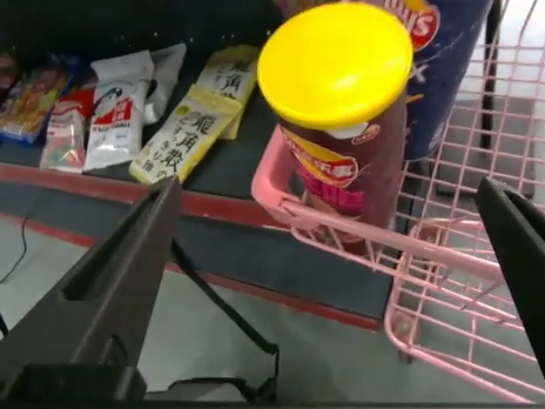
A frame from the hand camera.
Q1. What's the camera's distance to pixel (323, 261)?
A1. Depth: 88cm.

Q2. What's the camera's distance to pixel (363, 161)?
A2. Depth: 20cm.

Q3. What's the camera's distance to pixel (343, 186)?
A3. Depth: 22cm.

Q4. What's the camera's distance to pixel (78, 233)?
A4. Depth: 128cm.

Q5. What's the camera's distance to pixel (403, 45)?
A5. Depth: 17cm.

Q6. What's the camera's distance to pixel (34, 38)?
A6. Depth: 94cm.

